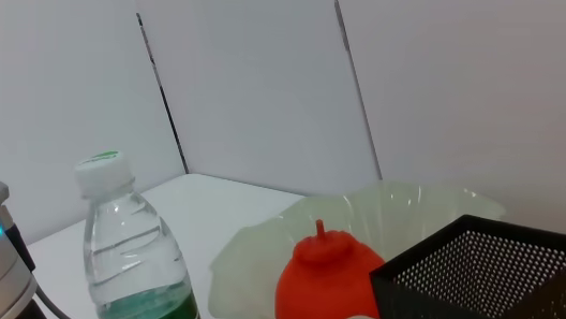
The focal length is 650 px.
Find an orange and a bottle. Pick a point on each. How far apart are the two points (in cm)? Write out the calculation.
Orange: pixel (324, 279), depth ≈ 43.1 cm
Bottle: pixel (132, 275), depth ≈ 38.6 cm
Gap in the image plane ≈ 12.1 cm
Depth gap = 43.1 − 38.6 = 4.5 cm
Distance = √(gap in the image plane² + depth gap²) = √(12.1² + 4.5²) = 12.9 cm
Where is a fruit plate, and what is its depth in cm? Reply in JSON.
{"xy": [249, 260], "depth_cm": 51.4}
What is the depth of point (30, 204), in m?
0.87
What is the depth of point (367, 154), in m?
0.64
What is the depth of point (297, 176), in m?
0.75
